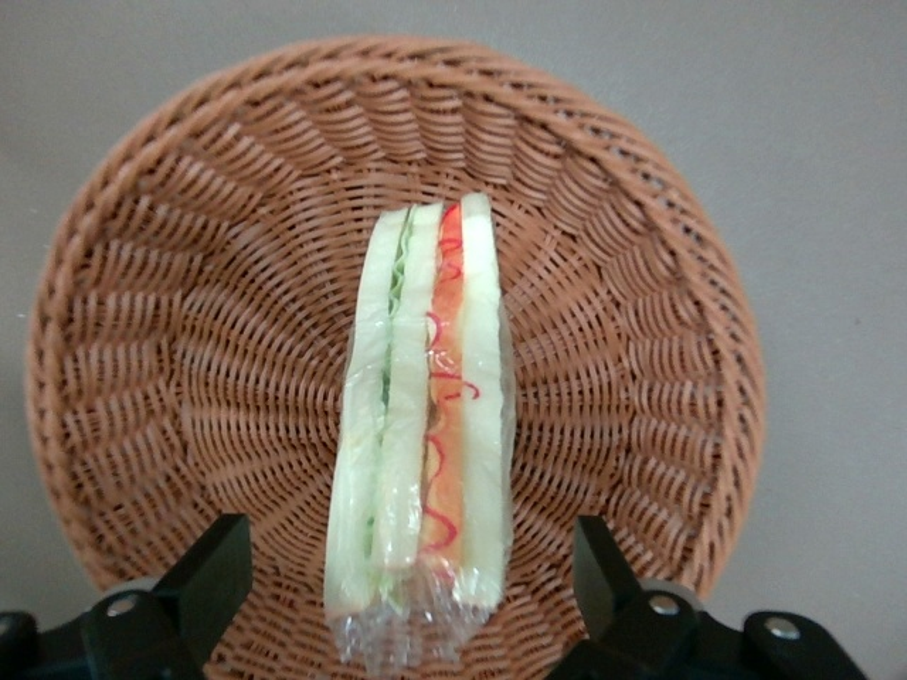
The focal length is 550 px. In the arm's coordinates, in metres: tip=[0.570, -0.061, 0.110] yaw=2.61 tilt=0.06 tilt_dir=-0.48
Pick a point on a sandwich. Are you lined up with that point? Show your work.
Sandwich: at (423, 432)
Spot straight below the gripper: (416, 523)
Gap right in the image ≈ 0.001 m
Gap up in the image ≈ 0.027 m
Image right, in the arm's axes = (cos(yaw), sin(yaw)) = (cos(2.61), sin(2.61)) = (-0.862, 0.507)
Image up, in the arm's axes = (-sin(yaw), cos(yaw)) = (-0.507, -0.862)
Move = gap right * image right + gap up * image up = 0.001 * (-0.862, 0.507) + 0.027 * (-0.507, -0.862) = (-0.015, -0.023) m
Target = tip + move = (0.570, -0.061) + (-0.015, -0.023) = (0.555, -0.084) m
Distance to move = sqrt((-0.015)^2 + (-0.023)^2) = 0.027 m
Lined up (within 0.02 m)? 0.027 >= 0.02, so no
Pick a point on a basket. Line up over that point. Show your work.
Basket: at (170, 354)
Spot straight below the gripper: (416, 523)
Gap right in the image ≈ -0.130 m
Gap up in the image ≈ 0.033 m
Image right, in the arm's axes = (cos(yaw), sin(yaw)) = (cos(2.61), sin(2.61)) = (-0.862, 0.507)
Image up, in the arm's axes = (-sin(yaw), cos(yaw)) = (-0.507, -0.862)
Move = gap right * image right + gap up * image up = -0.130 * (-0.862, 0.507) + 0.033 * (-0.507, -0.862) = (0.095, -0.094) m
Target = tip + move = (0.570, -0.061) + (0.095, -0.094) = (0.665, -0.155) m
Distance to move = sqrt(0.095^2 + (-0.094)^2) = 0.134 m
Lined up already (within 0.02 m)? 0.134 >= 0.02, so no
